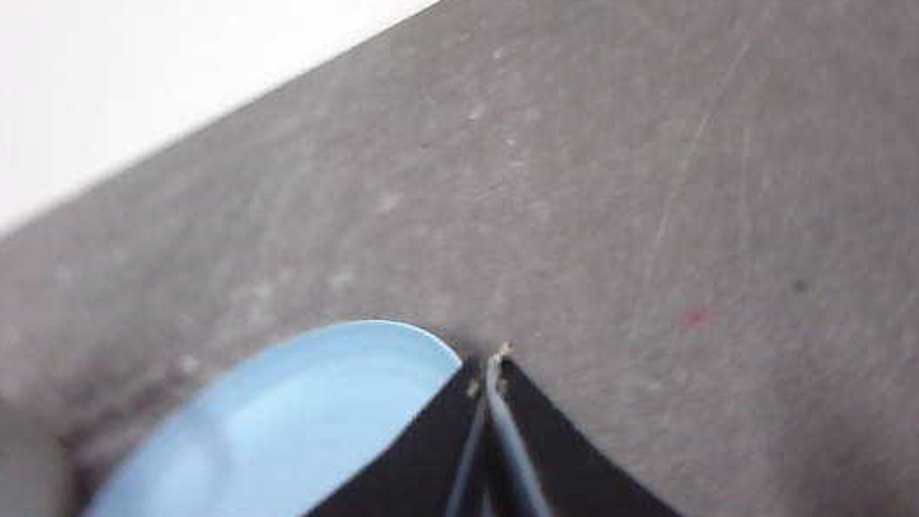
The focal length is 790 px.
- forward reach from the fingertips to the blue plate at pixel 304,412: 18.4 centimetres.
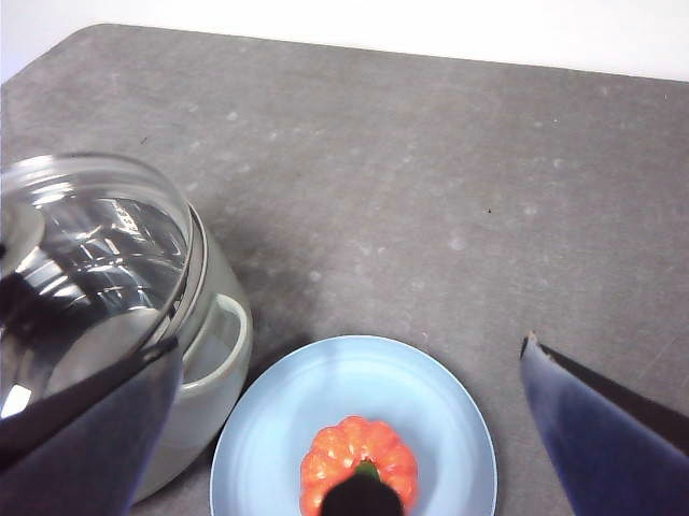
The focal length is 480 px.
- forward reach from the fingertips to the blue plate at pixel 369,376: 22.2 centimetres.
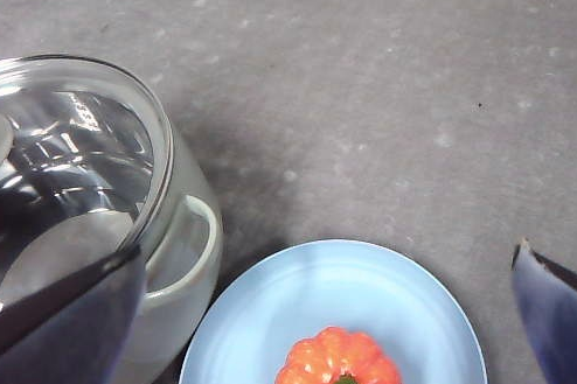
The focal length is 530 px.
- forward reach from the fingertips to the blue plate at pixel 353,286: 22.2 centimetres.
